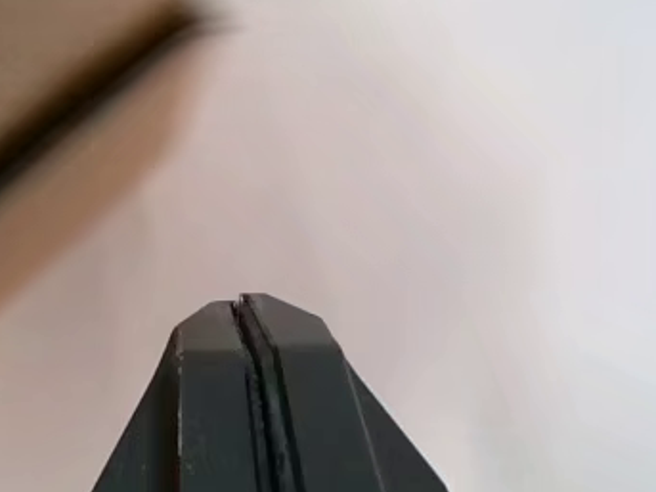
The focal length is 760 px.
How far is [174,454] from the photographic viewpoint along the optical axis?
0.062 metres

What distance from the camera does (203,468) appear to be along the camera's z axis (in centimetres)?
6.1

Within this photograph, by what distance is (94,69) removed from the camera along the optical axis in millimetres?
89

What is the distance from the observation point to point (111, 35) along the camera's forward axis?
3.55 inches

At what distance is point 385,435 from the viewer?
6.9cm

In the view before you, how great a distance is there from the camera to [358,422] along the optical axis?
0.222ft

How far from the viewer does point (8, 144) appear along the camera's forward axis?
84 mm
